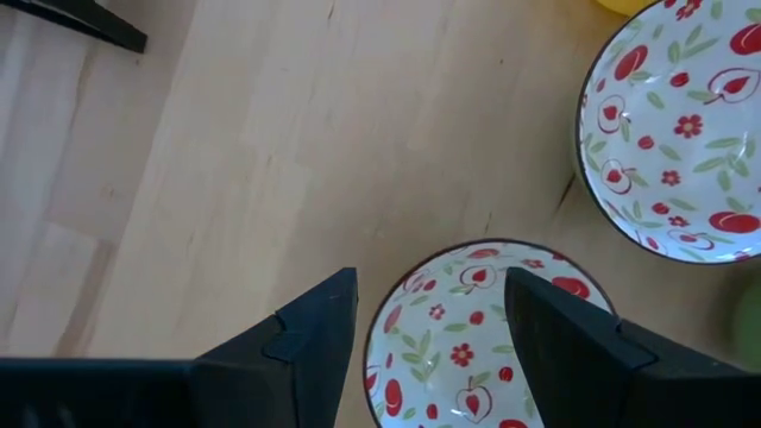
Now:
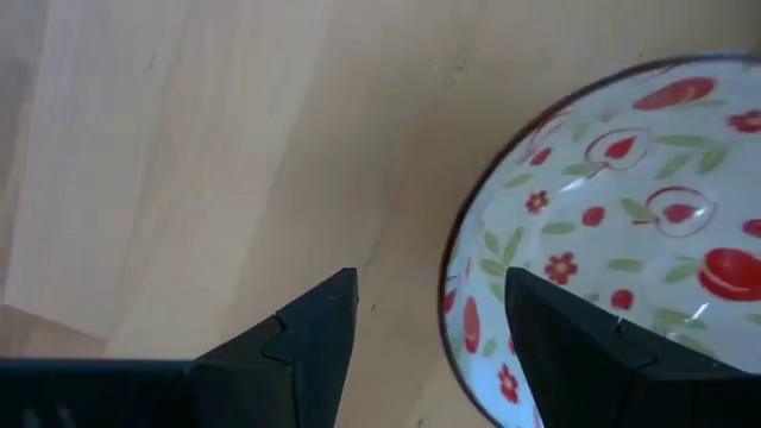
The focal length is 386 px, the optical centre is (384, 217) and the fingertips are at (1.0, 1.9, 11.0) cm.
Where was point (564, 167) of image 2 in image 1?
[448, 288]
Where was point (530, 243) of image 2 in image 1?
[438, 339]
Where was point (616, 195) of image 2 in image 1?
[487, 303]
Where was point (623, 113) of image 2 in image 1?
[467, 260]
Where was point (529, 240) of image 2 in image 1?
[437, 337]
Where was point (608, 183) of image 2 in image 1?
[480, 296]
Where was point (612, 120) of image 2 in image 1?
[465, 263]
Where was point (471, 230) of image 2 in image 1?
[385, 334]
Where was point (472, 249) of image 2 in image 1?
[392, 346]
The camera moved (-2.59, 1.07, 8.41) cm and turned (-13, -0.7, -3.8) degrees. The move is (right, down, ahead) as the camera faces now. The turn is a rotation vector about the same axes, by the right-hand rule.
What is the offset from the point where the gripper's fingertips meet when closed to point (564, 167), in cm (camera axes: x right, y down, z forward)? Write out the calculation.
Match in image 1: (448, 288)
Lens distortion: small
Without the rotation = (448, 288) rotated by (13, 0.7, 3.8) degrees = (450, 204)
Parallax in x = 450 - 564 = -114 px
Pixels from centre = 450 - 384 = 66 px
Depth = (focal length * move right - pixels from centre * move ahead) / parallax = (386 * (-2.59) - 66 * 8.41) / (-114) = (-999.74 - 555.06) / (-114) = -1554.8 / (-114) = 13.6 cm
Right of the camera = (x - centre x) * depth / focal length = (564 - 384) * 13.6 / 386 = 6.3 cm
Down from the camera = (y - centre y) * depth / focal length = (167 - 217) * 13.6 / 386 = -1.8 cm
Offset = (right, down, depth) - fingertips = (6.3, -1.8, 13.6) - (1.0, 1.9, 11.0) = (5.3, -3.7, 2.6) cm
Would the fingertips close on that exact spot? no
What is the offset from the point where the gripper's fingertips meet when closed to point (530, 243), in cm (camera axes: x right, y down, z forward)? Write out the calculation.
Match in image 1: (438, 339)
Lens distortion: small
Without the rotation = (438, 339) rotated by (13, 0.7, 3.8) degrees = (435, 251)
Parallax in x = 435 - 530 = -95 px
Pixels from centre = 435 - 384 = 51 px
Depth = (focal length * move right - pixels from centre * move ahead) / parallax = (386 * (-2.59) - 51 * 8.41) / (-95) = (-999.74 - 428.91) / (-95) = -1428.65 / (-95) = 15.0 cm
Right of the camera = (x - centre x) * depth / focal length = (530 - 384) * 15.0 / 386 = 5.7 cm
Down from the camera = (y - centre y) * depth / focal length = (243 - 217) * 15.0 / 386 = 1.0 cm
Offset = (right, down, depth) - fingertips = (5.7, 1.0, 15.0) - (1.0, 1.9, 11.0) = (4.7, -0.9, 4.0) cm
Would the fingertips close on that exact spot? no
